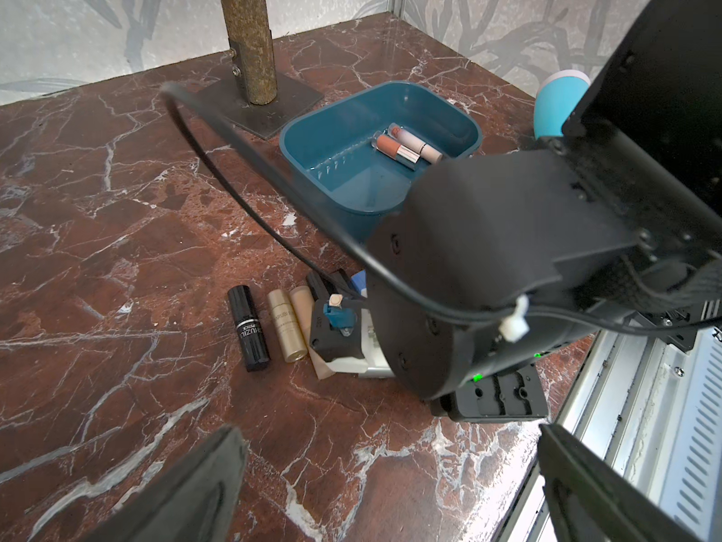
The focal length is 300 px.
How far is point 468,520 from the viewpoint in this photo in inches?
8.96

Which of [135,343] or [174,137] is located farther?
[174,137]

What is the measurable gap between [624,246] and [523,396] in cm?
13.7

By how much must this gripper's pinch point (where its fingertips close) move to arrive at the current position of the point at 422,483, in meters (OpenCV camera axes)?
(0.041, 0.108, 0.144)

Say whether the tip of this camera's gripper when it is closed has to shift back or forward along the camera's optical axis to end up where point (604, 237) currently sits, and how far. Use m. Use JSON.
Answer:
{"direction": "back", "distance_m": 0.019}

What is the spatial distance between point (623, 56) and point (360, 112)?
37.3 centimetres

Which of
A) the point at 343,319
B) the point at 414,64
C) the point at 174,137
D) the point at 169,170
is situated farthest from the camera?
the point at 414,64

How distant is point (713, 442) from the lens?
261mm

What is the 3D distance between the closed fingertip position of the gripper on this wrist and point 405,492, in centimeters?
18.1

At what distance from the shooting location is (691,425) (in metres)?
0.268

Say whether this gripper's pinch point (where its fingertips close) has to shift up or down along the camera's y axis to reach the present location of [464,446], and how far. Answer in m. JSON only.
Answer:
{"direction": "down", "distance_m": 0.091}

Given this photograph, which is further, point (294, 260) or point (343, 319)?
point (294, 260)

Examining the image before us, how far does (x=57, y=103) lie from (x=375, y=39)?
549 millimetres

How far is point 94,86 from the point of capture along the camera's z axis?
470mm

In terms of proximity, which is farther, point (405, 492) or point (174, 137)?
point (174, 137)

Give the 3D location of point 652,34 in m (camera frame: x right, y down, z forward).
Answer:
(0.085, -0.064, 0.080)

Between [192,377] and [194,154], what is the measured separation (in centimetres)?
27.6

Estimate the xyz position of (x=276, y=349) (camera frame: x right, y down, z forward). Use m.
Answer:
(-0.076, 0.068, 0.288)

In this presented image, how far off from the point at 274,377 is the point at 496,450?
0.202 metres

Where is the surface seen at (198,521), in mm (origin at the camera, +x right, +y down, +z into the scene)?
(-42, 62, 85)

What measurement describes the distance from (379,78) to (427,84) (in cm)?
9.3

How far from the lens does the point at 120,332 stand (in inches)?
11.32

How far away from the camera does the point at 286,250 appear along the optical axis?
345 mm

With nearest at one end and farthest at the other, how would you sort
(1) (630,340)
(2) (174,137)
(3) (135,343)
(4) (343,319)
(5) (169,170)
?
1. (4) (343,319)
2. (3) (135,343)
3. (1) (630,340)
4. (5) (169,170)
5. (2) (174,137)

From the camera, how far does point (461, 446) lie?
254 mm

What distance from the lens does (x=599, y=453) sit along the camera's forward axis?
0.838ft

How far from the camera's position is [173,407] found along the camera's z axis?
0.259 m
